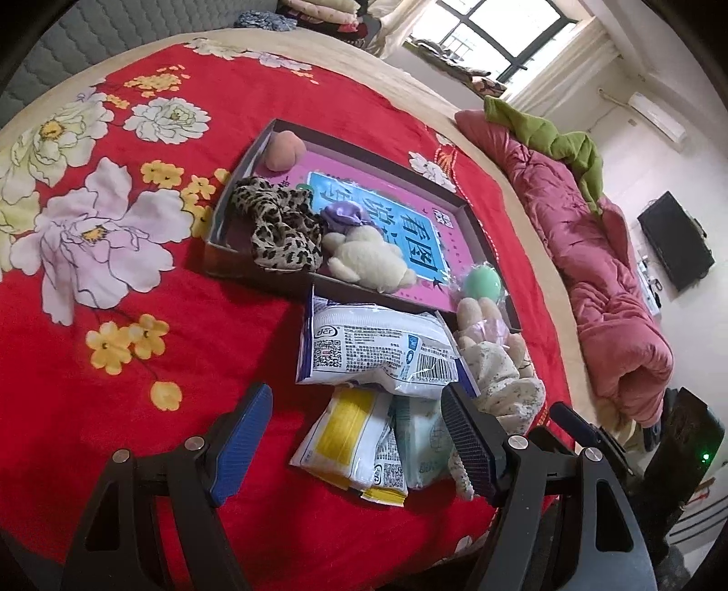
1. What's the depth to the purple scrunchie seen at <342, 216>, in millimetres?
Around 212 millimetres
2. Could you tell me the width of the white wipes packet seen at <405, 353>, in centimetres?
Around 4.2 centimetres
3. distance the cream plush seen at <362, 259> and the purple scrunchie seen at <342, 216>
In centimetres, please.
Around 5.2 centimetres
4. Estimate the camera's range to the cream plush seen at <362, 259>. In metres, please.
Around 0.183 metres
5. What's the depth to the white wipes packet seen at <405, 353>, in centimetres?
Around 14.7 centimetres
